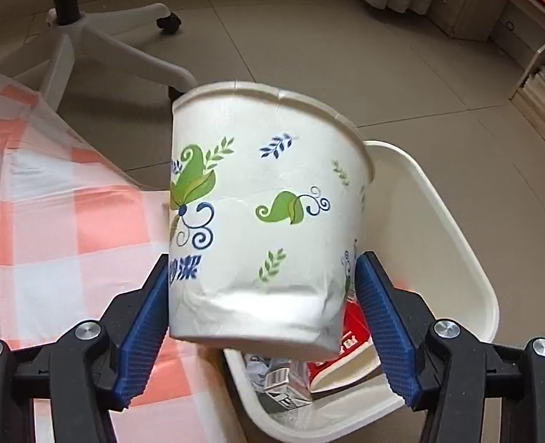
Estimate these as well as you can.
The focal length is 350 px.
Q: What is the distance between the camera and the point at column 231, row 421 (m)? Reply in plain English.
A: Approximately 0.207 m.
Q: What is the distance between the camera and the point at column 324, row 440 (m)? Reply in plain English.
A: Approximately 0.189 m.
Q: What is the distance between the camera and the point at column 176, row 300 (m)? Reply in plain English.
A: Approximately 0.097 m.
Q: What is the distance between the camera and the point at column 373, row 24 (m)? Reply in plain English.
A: Approximately 1.034 m.
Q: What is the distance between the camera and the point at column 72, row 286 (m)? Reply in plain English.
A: Approximately 0.216 m.
